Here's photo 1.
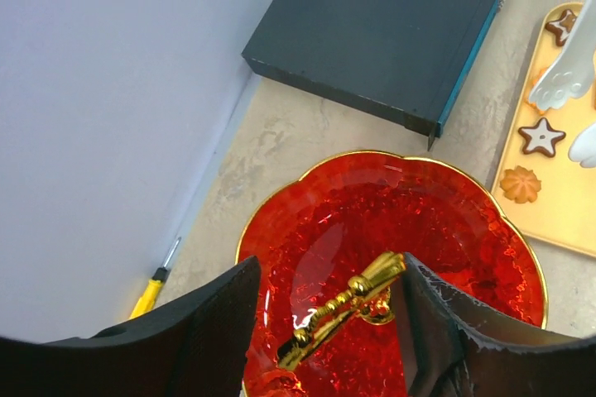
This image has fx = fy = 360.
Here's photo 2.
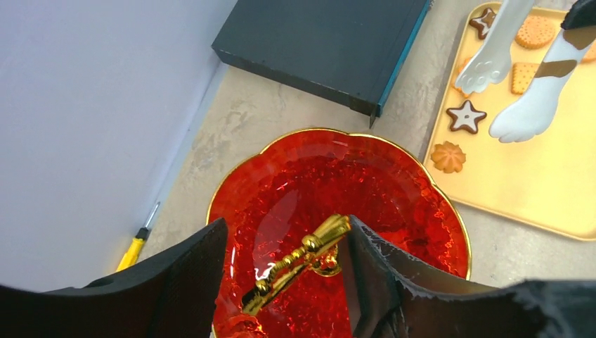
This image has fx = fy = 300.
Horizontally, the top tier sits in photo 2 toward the right.
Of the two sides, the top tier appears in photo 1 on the right.
